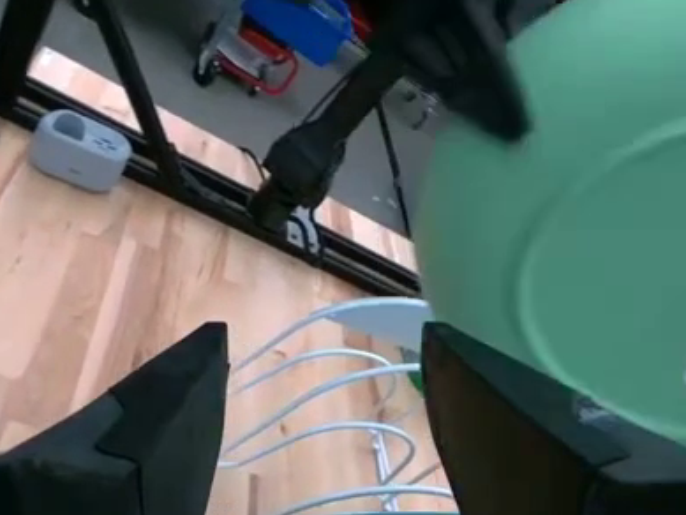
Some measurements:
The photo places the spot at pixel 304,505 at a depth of 0.52 m.
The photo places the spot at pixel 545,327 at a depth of 0.25 m.
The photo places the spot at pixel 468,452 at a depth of 0.09 m.
